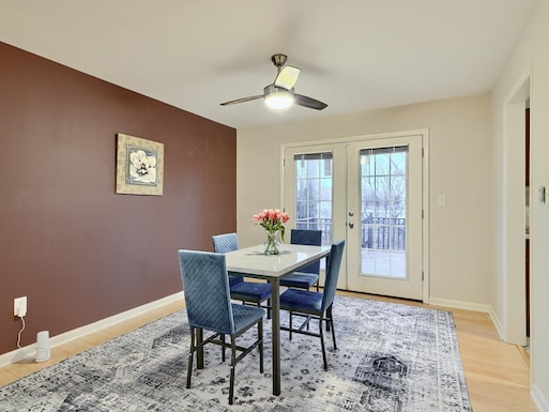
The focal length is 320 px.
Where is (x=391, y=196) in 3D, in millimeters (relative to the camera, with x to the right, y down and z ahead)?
(1444, -121, 4099)

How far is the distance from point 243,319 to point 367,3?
213 centimetres

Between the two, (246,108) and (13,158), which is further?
(246,108)

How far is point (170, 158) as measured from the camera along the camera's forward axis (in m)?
3.84

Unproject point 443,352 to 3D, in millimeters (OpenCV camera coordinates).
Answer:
(1342, 1171, 2651)

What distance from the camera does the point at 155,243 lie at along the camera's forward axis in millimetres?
3646

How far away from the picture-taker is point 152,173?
355 centimetres

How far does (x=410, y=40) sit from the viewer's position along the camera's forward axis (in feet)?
8.04

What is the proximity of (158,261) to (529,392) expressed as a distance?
11.1ft

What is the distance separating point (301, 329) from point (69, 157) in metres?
2.50

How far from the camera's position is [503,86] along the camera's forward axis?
9.82 feet

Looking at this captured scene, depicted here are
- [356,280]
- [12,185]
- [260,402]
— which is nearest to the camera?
[260,402]

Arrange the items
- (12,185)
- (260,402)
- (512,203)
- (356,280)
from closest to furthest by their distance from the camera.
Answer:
(260,402), (12,185), (512,203), (356,280)

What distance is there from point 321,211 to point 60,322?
3257 millimetres

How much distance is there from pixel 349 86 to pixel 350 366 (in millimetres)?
2596

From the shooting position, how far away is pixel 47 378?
212 centimetres

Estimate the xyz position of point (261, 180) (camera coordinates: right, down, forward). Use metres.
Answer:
(-0.21, -0.40, 4.94)

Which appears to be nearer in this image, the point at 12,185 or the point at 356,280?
the point at 12,185

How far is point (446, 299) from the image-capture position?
386 cm

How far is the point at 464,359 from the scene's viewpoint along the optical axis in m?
2.57

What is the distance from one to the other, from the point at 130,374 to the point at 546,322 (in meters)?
2.60

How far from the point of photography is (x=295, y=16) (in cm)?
208

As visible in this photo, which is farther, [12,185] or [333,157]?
[333,157]
